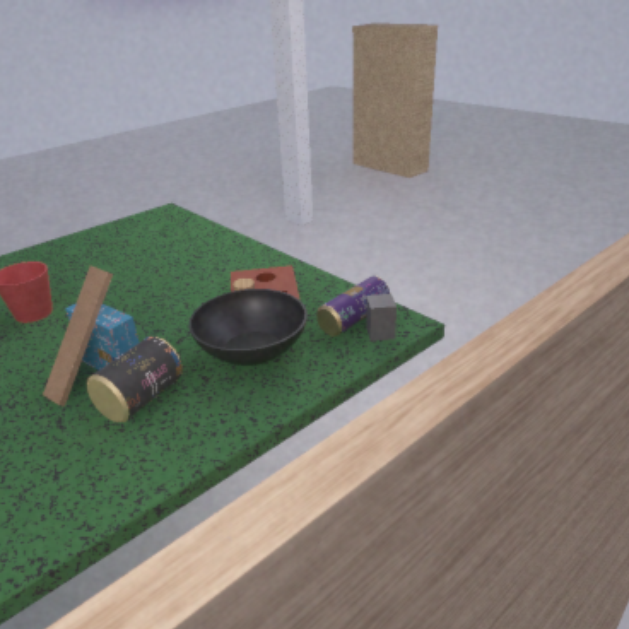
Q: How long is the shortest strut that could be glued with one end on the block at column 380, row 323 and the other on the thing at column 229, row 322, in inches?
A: 3.8 inches
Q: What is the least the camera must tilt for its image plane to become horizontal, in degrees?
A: 59°
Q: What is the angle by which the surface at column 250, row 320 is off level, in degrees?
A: 43°
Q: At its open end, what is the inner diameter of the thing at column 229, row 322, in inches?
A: 6.7 inches
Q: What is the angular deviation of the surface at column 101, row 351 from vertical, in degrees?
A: 0°
